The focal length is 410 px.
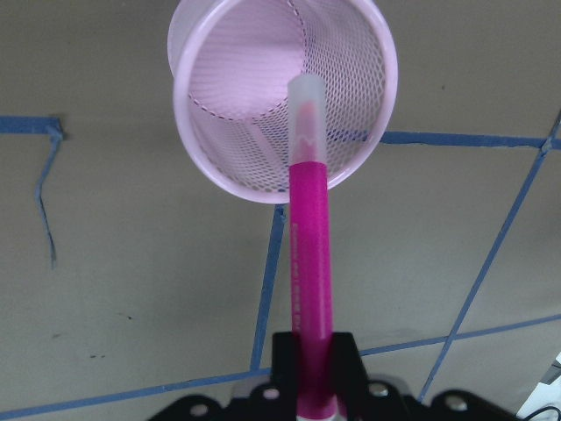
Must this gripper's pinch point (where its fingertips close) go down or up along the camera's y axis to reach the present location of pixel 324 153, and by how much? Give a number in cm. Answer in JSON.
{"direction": "up", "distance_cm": 8.0}

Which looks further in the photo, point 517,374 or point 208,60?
point 517,374

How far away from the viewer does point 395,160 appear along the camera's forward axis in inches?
12.38

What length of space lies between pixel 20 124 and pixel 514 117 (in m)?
0.348

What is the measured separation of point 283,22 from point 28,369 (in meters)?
0.311

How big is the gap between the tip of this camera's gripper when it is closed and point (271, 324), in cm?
21.6

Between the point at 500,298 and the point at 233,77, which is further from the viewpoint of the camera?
the point at 500,298

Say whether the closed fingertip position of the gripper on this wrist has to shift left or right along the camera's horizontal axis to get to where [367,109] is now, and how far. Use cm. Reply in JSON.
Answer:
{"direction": "right", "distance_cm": 2.6}

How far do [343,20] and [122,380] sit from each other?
12.91 inches

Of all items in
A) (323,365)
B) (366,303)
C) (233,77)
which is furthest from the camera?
(366,303)

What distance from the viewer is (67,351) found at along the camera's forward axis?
1.027ft

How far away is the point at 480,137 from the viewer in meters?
0.329

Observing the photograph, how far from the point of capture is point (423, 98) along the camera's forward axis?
29.3 centimetres

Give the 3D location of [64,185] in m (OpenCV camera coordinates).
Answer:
(-0.132, -0.015, 0.246)

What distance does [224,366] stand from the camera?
38.0 cm

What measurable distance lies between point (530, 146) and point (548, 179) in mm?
53

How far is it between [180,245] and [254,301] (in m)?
0.090

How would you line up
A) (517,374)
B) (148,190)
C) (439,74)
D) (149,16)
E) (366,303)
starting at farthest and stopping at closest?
(517,374) > (366,303) > (439,74) > (148,190) > (149,16)

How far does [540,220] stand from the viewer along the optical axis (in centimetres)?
41.2

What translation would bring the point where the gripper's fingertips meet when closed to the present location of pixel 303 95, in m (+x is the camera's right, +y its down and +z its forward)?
(-0.003, -0.103, 0.001)

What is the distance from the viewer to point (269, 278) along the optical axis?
339 millimetres

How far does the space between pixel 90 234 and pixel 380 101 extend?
203 millimetres

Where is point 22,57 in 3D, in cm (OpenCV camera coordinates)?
(-13.2, -7.8, 20.5)

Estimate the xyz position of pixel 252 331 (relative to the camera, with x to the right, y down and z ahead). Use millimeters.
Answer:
(-27, 108, 366)

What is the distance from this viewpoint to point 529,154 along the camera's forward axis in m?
0.357

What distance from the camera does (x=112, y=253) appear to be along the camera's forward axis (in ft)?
0.920

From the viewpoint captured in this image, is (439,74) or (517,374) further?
(517,374)
